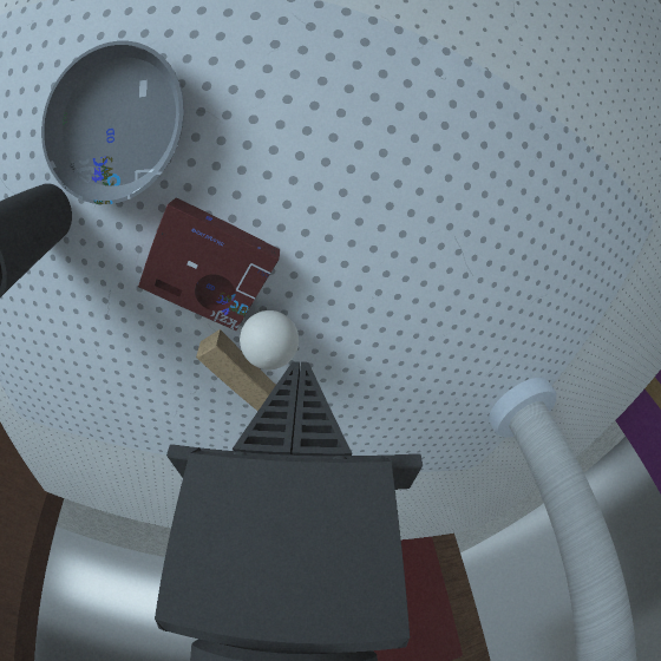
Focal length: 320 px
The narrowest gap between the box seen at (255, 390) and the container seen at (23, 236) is 0.129 m.
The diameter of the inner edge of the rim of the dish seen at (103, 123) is 0.091 m.
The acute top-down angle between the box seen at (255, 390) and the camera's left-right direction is 61°.
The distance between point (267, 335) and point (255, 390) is 0.067 m.
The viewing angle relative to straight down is 38°.
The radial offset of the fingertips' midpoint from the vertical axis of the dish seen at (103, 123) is 0.163 m.
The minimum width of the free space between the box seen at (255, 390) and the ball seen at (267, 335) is 0.014 m.
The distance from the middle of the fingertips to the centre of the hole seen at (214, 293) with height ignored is 0.053 m.
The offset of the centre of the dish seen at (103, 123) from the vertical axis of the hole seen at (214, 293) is 0.125 m.
